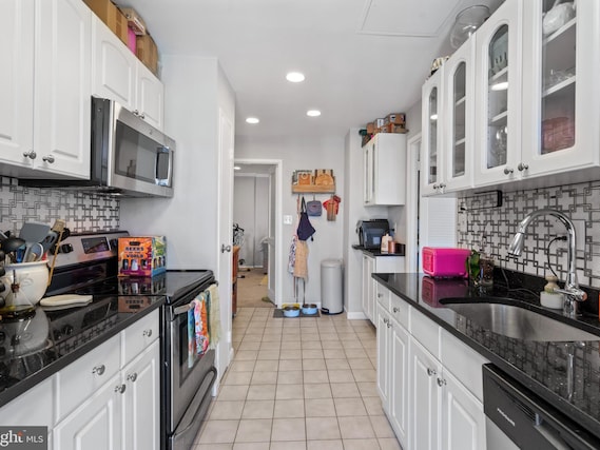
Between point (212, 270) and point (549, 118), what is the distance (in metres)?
2.01

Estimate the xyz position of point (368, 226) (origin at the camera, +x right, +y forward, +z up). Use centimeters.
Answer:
(81, 378, -1)

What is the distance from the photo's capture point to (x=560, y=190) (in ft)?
4.58

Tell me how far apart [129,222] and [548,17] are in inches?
98.4

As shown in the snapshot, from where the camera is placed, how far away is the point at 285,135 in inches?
169

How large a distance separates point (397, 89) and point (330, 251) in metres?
2.26

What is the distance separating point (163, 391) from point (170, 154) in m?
1.41

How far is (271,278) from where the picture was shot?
187 inches

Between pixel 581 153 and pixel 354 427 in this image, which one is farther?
pixel 354 427

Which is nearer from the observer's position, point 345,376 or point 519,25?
point 519,25

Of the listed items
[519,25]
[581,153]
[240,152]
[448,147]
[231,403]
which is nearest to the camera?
[581,153]

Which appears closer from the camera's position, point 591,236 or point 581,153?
point 581,153

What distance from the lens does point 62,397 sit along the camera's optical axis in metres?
0.90

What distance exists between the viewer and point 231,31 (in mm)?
1971

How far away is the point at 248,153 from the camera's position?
4.36 metres

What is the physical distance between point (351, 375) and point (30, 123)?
2.45m

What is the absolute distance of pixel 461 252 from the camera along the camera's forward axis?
1.92 m

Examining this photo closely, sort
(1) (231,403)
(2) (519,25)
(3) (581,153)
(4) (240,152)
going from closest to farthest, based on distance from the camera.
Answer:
(3) (581,153) → (2) (519,25) → (1) (231,403) → (4) (240,152)

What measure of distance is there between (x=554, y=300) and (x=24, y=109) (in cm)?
209

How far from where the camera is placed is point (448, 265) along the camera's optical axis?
192 centimetres

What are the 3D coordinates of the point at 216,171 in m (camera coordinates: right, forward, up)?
(-0.58, 2.30, 0.38)

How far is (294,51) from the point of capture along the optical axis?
2.17 metres

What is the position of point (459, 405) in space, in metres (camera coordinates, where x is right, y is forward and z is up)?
(0.53, 1.06, -0.60)
